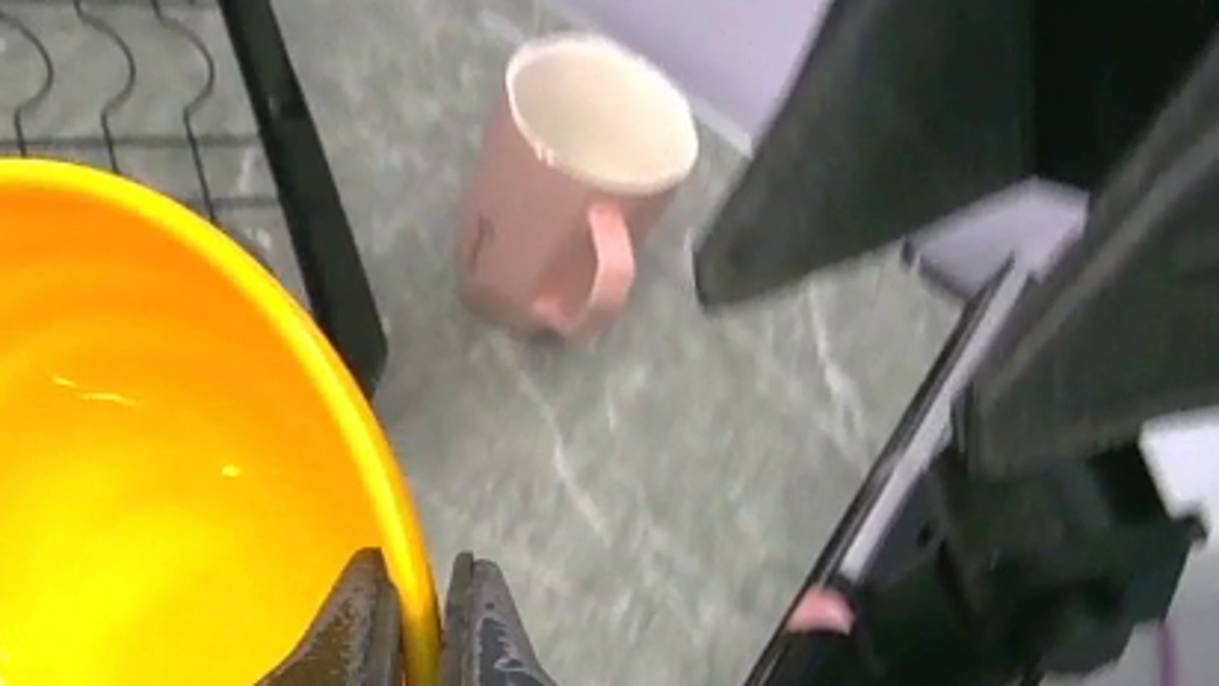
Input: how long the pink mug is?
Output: 12.4cm
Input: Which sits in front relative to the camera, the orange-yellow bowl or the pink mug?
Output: the orange-yellow bowl
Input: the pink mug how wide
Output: 7.6cm
